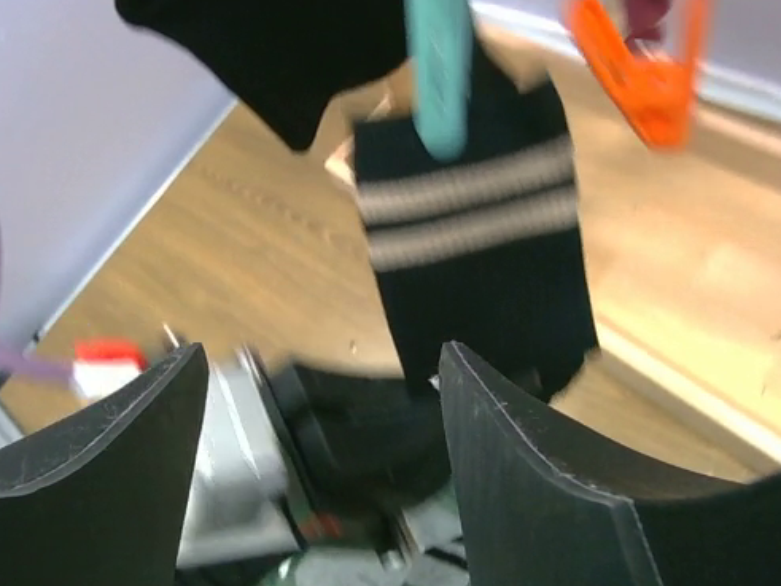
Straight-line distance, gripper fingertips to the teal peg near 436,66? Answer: 100 millimeters
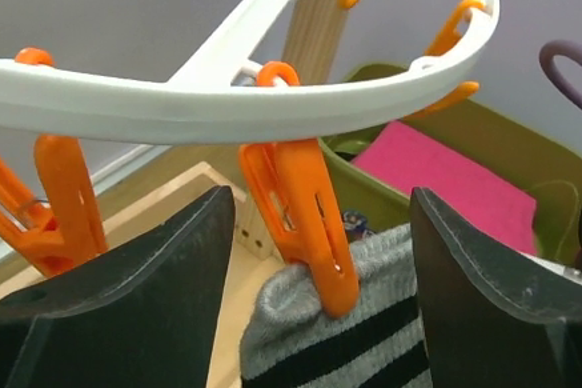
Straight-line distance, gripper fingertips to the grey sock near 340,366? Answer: 60 millimeters
